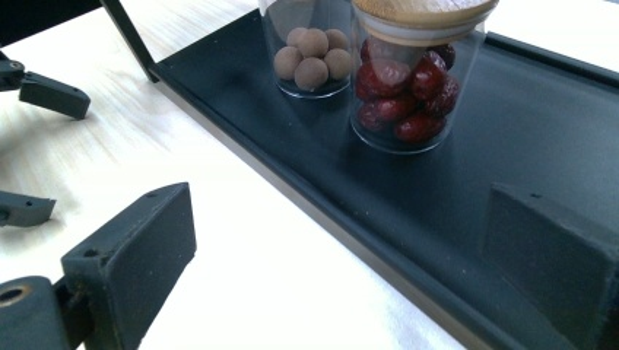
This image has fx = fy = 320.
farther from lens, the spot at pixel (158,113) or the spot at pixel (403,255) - the spot at pixel (158,113)
